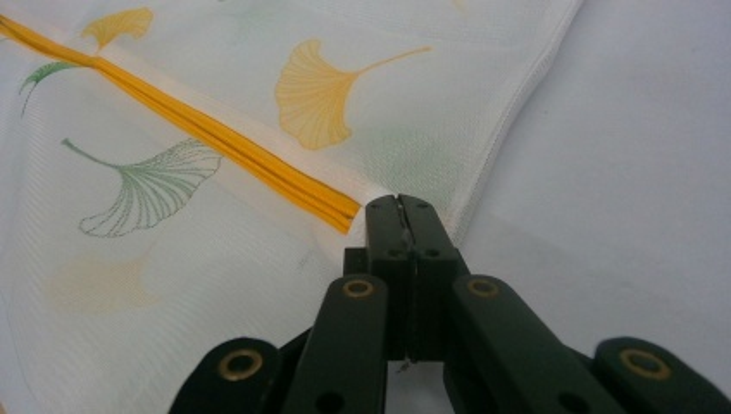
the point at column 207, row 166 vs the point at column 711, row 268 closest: the point at column 711, row 268
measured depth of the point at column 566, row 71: 12 centimetres
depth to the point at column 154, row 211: 14 centimetres
